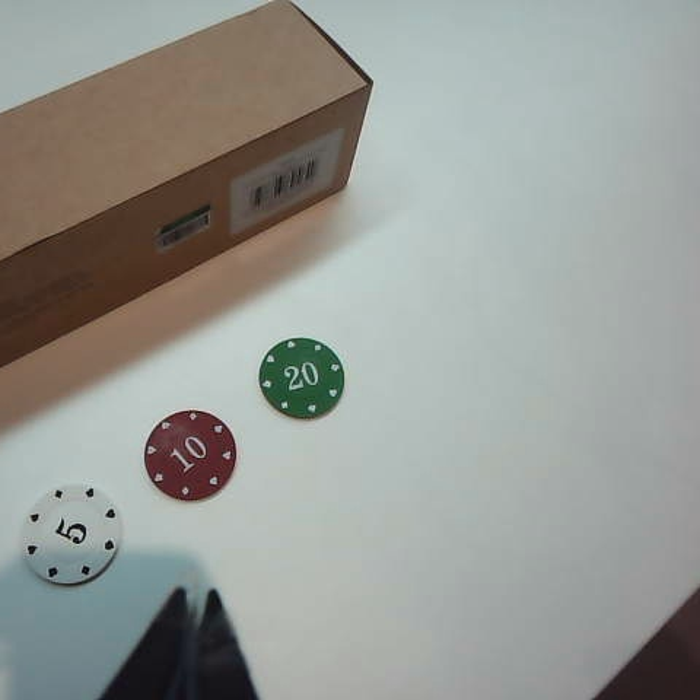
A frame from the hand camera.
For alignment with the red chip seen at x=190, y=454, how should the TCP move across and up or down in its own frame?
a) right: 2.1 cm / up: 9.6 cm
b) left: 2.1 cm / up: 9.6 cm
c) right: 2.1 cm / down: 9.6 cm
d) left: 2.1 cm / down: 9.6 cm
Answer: d) left: 2.1 cm / down: 9.6 cm
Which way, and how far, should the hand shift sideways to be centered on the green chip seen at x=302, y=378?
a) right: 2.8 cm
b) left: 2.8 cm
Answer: a) right: 2.8 cm
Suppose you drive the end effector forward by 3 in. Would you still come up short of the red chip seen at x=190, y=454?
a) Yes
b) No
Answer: a) Yes
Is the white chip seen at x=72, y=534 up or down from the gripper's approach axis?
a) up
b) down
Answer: b) down
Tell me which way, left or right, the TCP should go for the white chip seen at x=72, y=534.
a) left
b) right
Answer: a) left
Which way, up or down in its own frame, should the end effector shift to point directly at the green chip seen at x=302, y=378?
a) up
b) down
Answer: b) down
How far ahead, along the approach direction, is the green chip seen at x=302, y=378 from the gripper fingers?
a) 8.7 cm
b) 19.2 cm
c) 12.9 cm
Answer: b) 19.2 cm
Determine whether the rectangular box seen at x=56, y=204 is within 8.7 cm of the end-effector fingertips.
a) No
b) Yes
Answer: a) No
